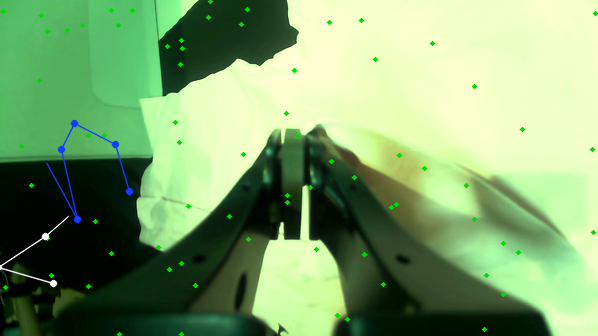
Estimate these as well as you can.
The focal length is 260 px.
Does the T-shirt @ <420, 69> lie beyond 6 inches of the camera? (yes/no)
yes
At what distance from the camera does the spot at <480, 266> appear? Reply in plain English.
About 6.4 inches from the camera.
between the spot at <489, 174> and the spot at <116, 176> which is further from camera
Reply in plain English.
The spot at <116, 176>, I'd say.
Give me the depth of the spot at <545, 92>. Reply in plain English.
Around 5.9 inches.
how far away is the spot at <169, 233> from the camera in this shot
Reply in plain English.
Depth: 20.1 inches.
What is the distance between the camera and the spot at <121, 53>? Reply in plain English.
About 20.1 inches.
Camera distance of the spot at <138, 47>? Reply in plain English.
Approximately 20.8 inches.
